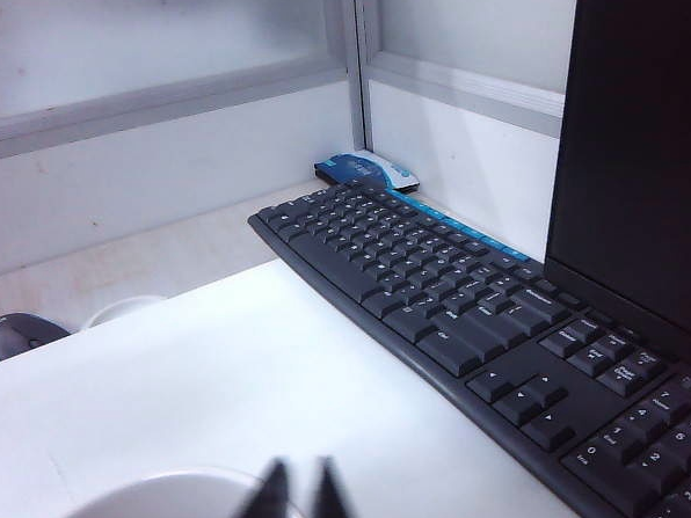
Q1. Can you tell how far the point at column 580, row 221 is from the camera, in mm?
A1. 241 mm.

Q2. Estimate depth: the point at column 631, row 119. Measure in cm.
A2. 20.0 cm.

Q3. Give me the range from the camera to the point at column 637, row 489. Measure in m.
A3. 0.227 m.

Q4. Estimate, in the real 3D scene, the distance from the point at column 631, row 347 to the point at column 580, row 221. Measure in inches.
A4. 4.2 in.

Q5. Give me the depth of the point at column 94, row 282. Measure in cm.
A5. 56.4 cm.

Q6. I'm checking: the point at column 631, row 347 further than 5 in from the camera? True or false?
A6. True.

